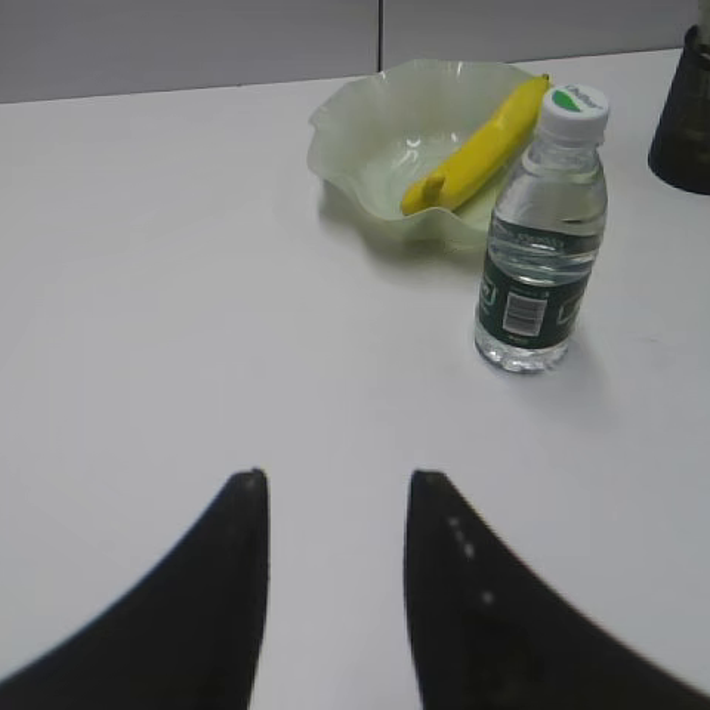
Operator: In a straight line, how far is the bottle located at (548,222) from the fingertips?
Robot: 11.1in.
